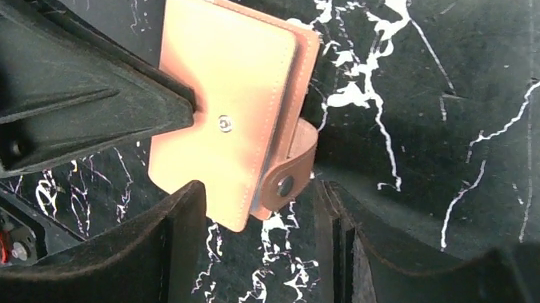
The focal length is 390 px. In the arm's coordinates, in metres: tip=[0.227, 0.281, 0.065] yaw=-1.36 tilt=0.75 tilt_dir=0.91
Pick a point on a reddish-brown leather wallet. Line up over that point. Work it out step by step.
Reddish-brown leather wallet: pixel (245, 61)
Spot straight below the gripper: (282, 171)
Gap right in the image ≈ -0.025 m
Gap up in the image ≈ 0.042 m
Image right, in the arm's axes = (cos(yaw), sin(yaw)) = (cos(-1.36), sin(-1.36)) = (0.209, -0.978)
Image up, in the arm's axes = (-sin(yaw), cos(yaw)) = (0.978, 0.209)
Move = gap right * image right + gap up * image up = -0.025 * (0.209, -0.978) + 0.042 * (0.978, 0.209) = (0.036, 0.033) m
New position = tip + move = (0.227, 0.281) + (0.036, 0.033) = (0.263, 0.314) m
Length of the move = sqrt(0.036^2 + 0.033^2) = 0.049 m
Lined up to begin with (within 0.02 m)? 0.049 >= 0.02, so no
